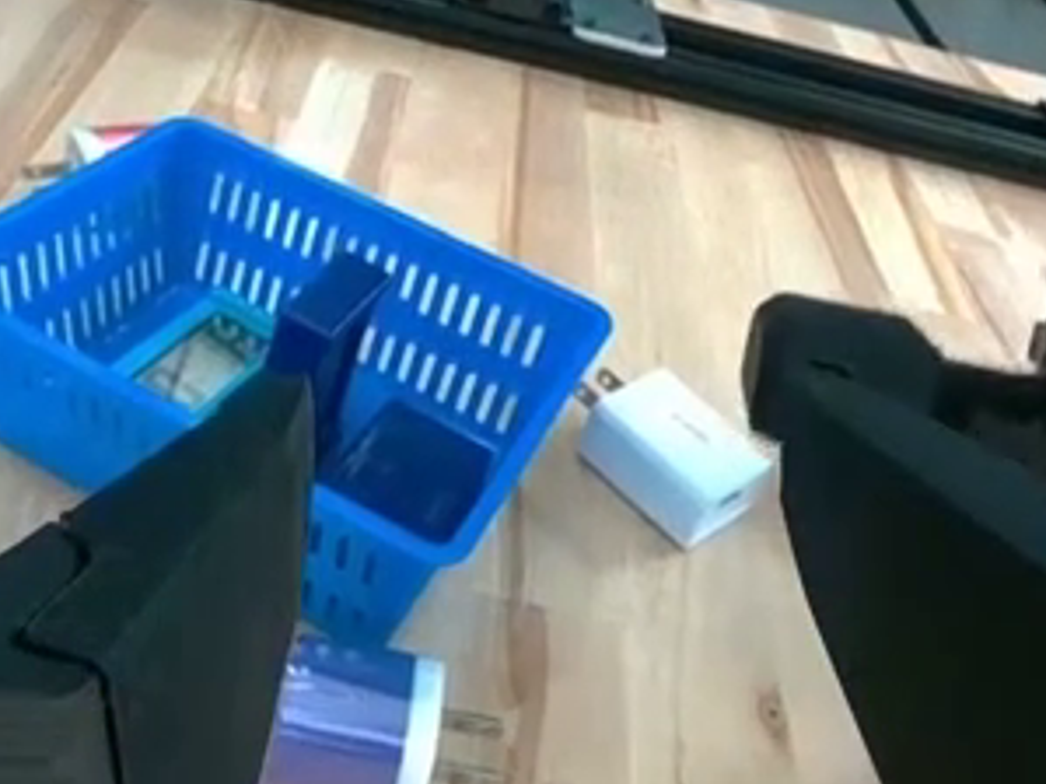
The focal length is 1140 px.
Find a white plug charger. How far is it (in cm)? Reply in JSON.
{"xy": [666, 453], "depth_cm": 33.5}
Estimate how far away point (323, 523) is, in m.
0.249
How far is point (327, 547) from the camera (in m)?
0.257
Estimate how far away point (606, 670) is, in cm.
29.6
